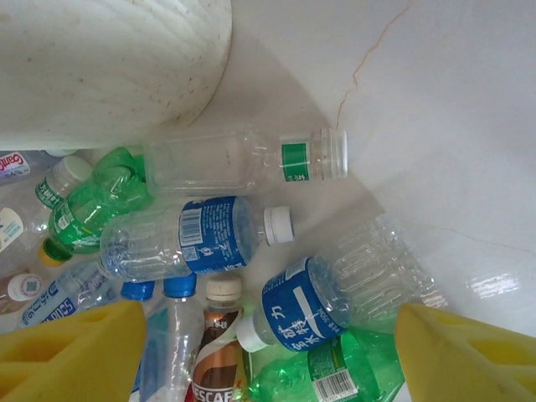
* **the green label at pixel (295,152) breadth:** 0.020m.
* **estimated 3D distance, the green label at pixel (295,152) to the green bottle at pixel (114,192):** 0.168m.
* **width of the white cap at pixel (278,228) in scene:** 0.021m.
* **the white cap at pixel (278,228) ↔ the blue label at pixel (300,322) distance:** 0.073m.
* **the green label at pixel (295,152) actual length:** 0.029m.
